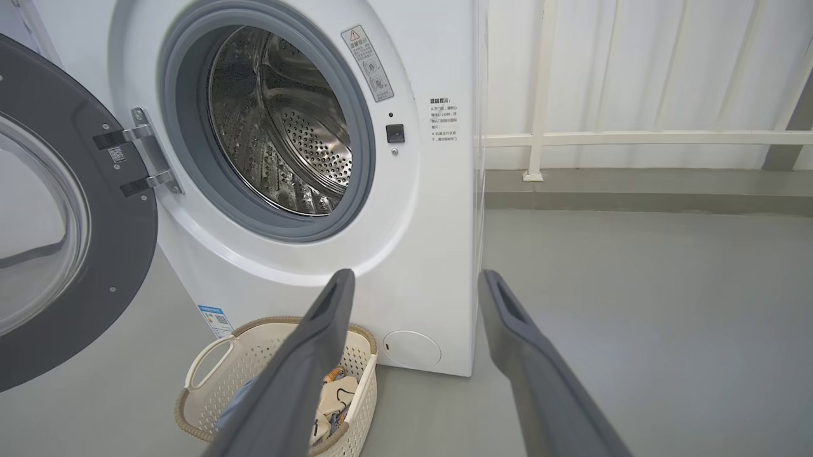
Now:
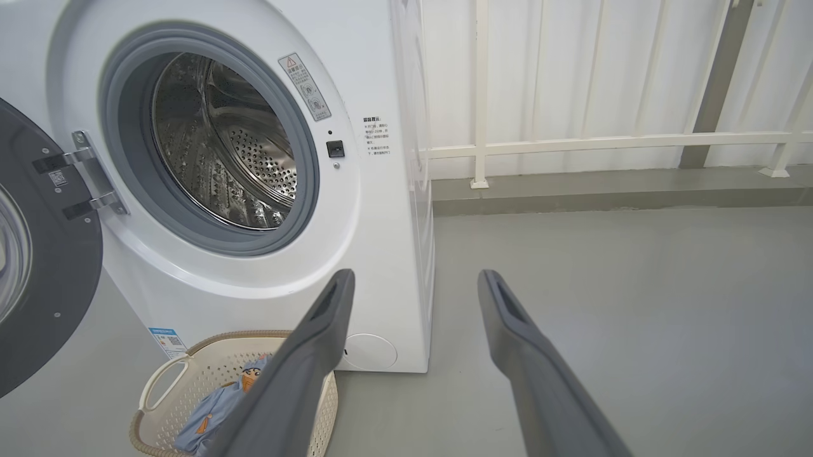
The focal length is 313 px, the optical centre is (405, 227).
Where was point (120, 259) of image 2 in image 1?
[174, 238]
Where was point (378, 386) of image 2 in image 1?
[420, 384]
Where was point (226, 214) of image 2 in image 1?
[275, 198]
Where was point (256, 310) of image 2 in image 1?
[301, 297]
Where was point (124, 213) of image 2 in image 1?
[179, 192]
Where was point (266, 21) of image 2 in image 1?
out of view
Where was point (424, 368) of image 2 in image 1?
[468, 372]
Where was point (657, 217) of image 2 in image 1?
[735, 224]
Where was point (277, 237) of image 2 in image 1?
[328, 224]
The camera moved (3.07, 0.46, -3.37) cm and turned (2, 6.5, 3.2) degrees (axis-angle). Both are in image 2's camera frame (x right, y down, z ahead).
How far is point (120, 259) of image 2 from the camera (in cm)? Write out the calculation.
Same point in image 1: (174, 238)
Lens distortion: too large to triangulate
Depth: about 53.1 cm
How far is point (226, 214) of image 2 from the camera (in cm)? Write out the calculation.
Same point in image 1: (275, 198)
Lens distortion: small
With the camera's turn undone = (275, 198) rotated by (-2, -6.5, -3.2) degrees = (230, 216)
Shift in x = 230 - 226 = 4 px, too small to triangulate
Depth: about 56.5 cm
